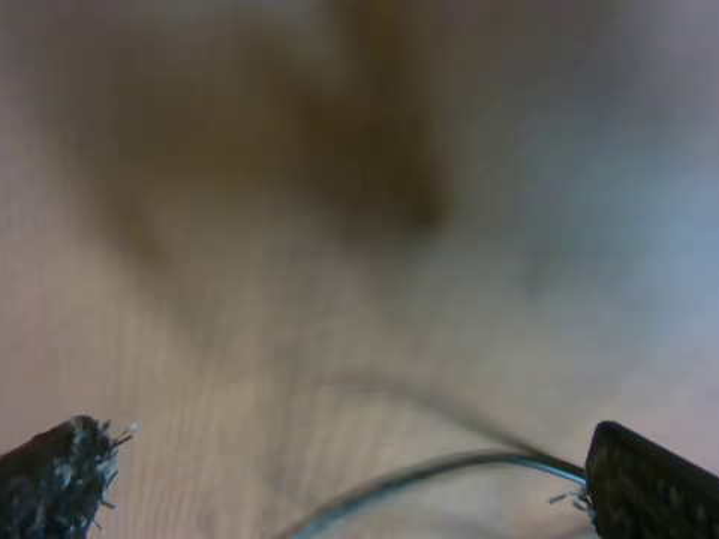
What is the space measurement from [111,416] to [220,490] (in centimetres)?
5.7

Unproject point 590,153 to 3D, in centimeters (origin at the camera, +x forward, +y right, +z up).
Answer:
(11.1, 5.3, 2.6)

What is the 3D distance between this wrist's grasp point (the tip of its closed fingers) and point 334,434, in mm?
85

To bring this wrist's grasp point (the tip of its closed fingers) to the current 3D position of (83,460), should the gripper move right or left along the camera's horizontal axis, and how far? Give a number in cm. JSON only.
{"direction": "left", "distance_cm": 4.9}

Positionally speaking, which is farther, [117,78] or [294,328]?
[294,328]

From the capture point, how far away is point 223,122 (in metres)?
0.111

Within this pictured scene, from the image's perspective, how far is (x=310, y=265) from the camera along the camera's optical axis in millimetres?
133

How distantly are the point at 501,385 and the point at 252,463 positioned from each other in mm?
101

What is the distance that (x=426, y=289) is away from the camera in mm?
136

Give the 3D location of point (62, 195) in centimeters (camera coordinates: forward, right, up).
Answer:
(12.4, -7.7, 1.9)

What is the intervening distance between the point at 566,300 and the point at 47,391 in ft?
0.579

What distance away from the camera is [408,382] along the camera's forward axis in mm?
158

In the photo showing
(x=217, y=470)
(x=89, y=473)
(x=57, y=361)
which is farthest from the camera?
(x=217, y=470)

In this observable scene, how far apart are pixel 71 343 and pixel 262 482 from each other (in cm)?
9.3

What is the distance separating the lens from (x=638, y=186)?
11.5 cm

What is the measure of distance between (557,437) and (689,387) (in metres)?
0.044

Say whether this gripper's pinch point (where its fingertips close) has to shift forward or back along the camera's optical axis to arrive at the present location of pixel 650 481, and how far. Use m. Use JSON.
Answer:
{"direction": "back", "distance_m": 0.019}

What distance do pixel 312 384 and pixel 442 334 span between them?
0.047 meters

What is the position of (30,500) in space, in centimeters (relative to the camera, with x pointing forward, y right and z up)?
(7.4, -5.1, -3.6)

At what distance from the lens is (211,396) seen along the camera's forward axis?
16.7 cm

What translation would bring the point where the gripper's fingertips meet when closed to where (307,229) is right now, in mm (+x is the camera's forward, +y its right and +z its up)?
(31, -12, 45)

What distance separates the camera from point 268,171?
0.117 metres

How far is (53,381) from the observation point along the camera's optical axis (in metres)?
0.168

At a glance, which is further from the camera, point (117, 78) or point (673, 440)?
point (673, 440)

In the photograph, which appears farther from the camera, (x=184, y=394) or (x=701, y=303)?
(x=184, y=394)

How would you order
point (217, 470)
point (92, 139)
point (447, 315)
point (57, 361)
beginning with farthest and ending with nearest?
1. point (217, 470)
2. point (57, 361)
3. point (447, 315)
4. point (92, 139)

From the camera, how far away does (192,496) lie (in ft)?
0.678
